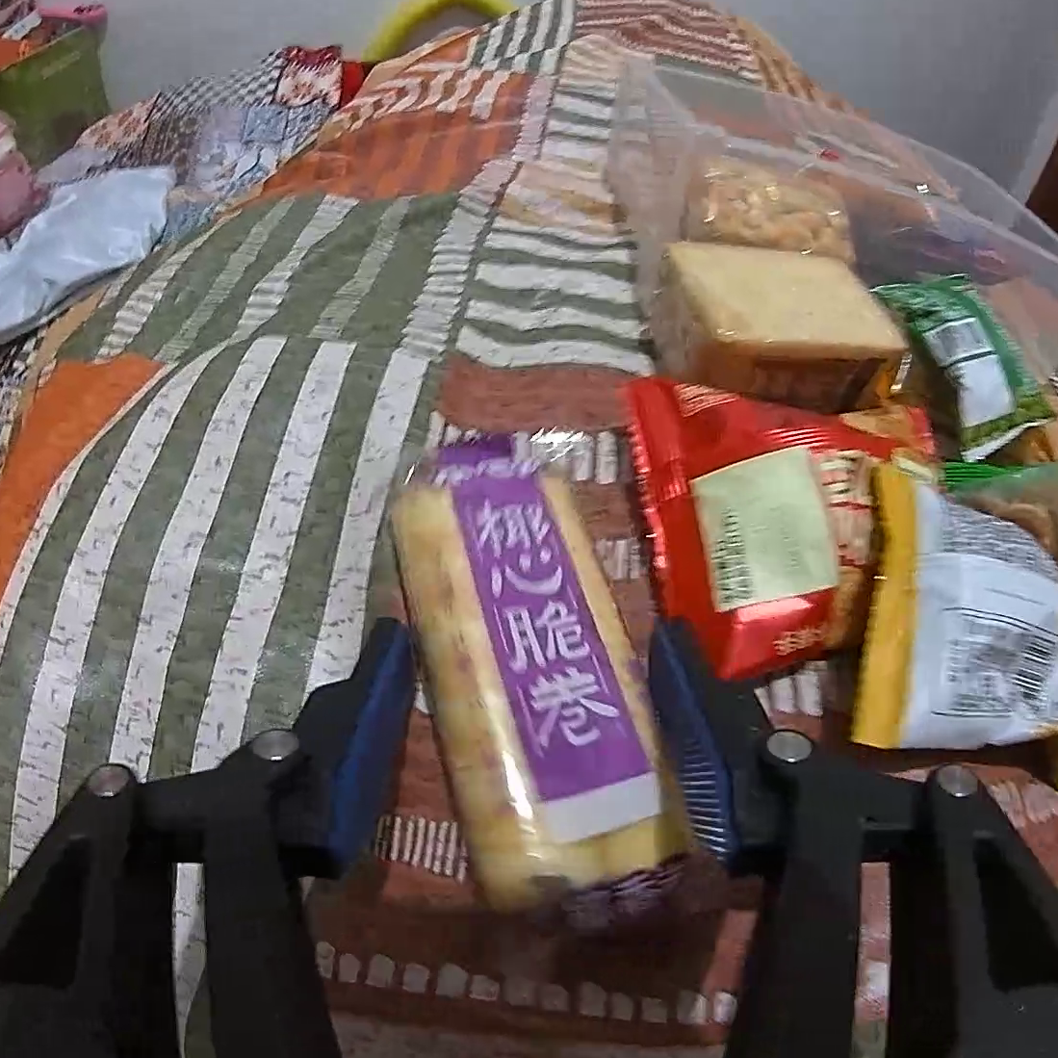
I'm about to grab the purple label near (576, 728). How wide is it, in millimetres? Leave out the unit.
19
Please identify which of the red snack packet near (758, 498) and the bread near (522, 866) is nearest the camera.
bread
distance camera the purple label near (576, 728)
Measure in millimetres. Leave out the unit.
96
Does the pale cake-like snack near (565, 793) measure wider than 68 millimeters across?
No
